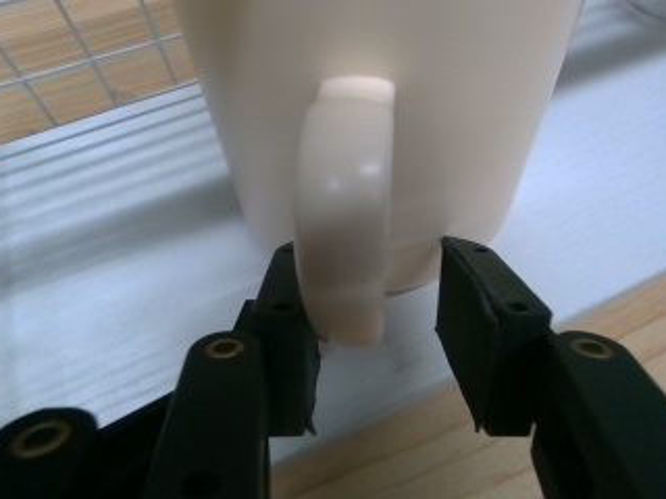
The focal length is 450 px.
> What distance is point (x=169, y=167) from the camera at? No need to be exact.
0.16 m
> When you look at this photo, can you tell me which of the two, point (x=227, y=350) or point (x=173, y=227), is positioned farther away from the camera that took it?
point (x=173, y=227)
> Say the depth of point (x=492, y=67). No need to be exact.
0.09 m
> Depth estimate for point (x=119, y=156), please. No need to be exact.
0.17 m
> How far into the scene is point (x=573, y=184), counting from the camera? No need to be exact.
0.15 m
> Tell me the distance from the camera to point (x=396, y=321). No need to be exact.
0.13 m
